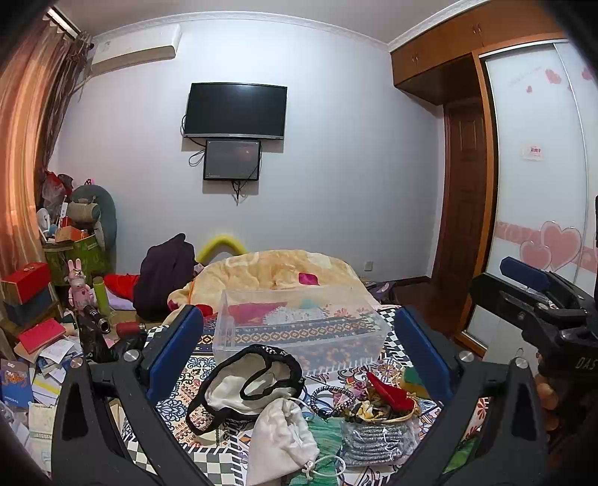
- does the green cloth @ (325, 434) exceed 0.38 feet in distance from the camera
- Yes
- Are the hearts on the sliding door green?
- No, the hearts on the sliding door are pink.
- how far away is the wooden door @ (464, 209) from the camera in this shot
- 6.0 feet
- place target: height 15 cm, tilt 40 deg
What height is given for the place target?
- The place target's height is 15 cm.
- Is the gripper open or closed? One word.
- Open
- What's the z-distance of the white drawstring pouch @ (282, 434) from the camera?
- 0.5 feet
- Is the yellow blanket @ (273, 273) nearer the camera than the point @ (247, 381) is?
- No
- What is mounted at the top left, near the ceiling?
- It is a white air conditioner.
